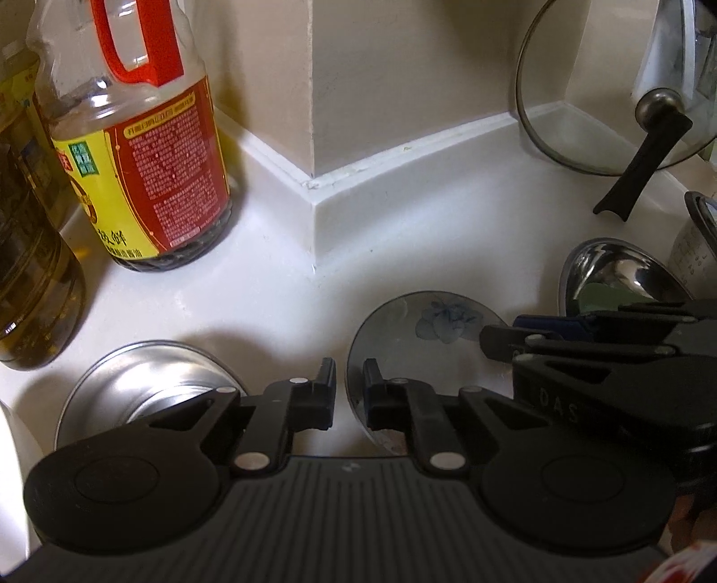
flower-patterned plate position in the image ... (426, 323)
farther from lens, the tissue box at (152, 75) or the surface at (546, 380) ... no tissue box visible
the surface at (276, 545) depth (from camera) ... 4cm
the small steel bowl at (135, 394) depth (from camera) ... 15cm
the white counter at (278, 287) distance from viewpoint ... 21cm
Distance (the soy sauce bottle at (144, 152), the surface at (330, 432)) ... 18cm
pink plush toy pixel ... not in frame
